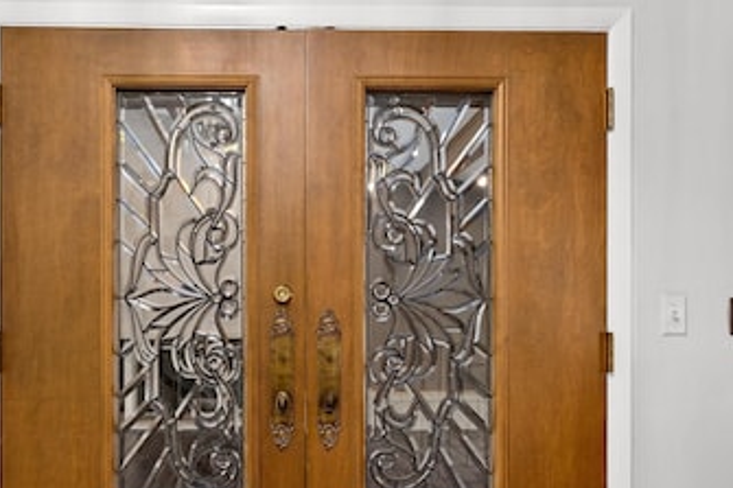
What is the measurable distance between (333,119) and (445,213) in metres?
0.41

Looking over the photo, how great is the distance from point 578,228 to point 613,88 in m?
0.40

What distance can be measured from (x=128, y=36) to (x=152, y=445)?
1.14 meters

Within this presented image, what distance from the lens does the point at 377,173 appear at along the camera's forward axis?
2.35 m

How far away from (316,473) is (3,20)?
1.51 m

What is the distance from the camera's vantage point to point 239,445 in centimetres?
226

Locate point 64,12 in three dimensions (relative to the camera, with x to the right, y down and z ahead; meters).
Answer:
(-0.83, -0.63, 2.26)

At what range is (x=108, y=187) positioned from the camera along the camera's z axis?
2.25 metres

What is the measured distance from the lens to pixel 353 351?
7.50ft

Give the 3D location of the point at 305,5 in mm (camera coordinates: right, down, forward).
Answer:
(-173, -652, 2330)

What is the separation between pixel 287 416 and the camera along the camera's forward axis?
225 cm

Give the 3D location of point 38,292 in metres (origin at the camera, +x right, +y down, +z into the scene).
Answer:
(-0.91, 0.13, 2.22)

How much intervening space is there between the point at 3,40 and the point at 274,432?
131cm

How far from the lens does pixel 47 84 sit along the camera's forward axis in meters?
2.26

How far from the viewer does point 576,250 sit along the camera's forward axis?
237 centimetres

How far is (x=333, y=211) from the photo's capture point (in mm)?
2305

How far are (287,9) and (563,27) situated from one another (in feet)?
2.51

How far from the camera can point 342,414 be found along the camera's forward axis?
2268mm
